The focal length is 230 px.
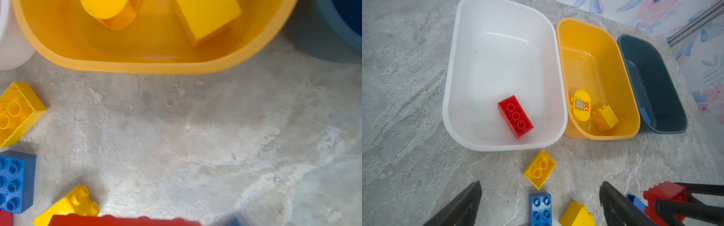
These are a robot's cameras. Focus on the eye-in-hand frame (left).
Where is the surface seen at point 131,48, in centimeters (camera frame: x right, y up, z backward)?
(-4.3, 5.0, -19.4)

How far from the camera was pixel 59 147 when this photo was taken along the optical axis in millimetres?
200

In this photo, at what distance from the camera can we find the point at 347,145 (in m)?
0.205

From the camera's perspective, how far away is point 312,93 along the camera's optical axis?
0.202 meters

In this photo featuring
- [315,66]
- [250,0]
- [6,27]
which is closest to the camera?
[6,27]

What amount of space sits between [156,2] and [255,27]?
0.085 m

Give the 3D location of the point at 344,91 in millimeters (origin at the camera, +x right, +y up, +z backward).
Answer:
(114, 14, -203)

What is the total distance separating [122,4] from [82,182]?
0.146 m

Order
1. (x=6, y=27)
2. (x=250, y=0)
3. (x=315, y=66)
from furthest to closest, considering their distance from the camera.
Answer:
(x=315, y=66) → (x=250, y=0) → (x=6, y=27)

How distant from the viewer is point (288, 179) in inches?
8.08

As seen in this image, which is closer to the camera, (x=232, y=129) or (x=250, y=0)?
(x=250, y=0)

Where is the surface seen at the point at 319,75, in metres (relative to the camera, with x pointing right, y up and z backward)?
(0.097, 0.026, -0.202)

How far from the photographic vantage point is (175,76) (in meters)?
0.199

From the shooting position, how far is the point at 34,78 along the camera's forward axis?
0.643 feet

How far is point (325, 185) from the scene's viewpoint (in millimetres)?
206

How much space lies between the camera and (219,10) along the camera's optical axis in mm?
163

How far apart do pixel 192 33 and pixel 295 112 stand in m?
0.099

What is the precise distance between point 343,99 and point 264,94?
0.173ft

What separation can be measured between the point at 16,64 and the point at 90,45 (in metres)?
0.066

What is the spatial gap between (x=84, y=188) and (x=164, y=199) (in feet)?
0.232

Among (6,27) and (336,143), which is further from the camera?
(336,143)

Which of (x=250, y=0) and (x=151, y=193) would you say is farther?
(x=151, y=193)

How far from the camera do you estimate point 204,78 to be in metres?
0.200
